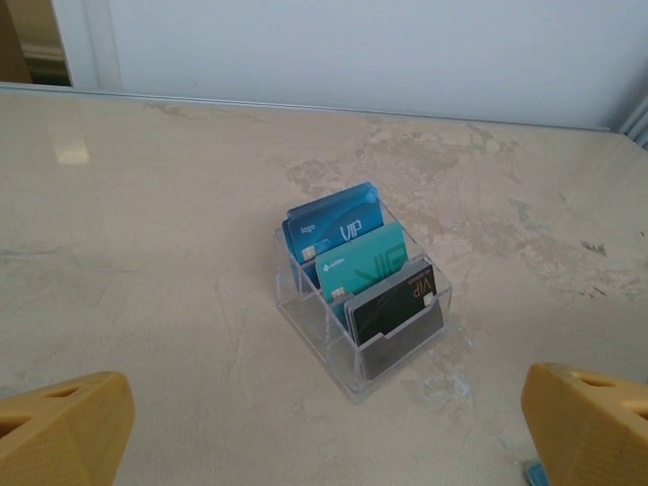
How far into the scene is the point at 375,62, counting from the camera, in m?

Its depth is about 0.620 m.

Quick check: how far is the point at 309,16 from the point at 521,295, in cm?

Just about 45.6 cm.

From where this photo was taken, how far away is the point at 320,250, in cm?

29.0 cm.

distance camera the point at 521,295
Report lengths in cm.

It's roughly 37.5 cm from the lens.

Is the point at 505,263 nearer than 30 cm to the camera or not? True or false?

false

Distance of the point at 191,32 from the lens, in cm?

The point at 191,32 sits about 53.6 cm away.

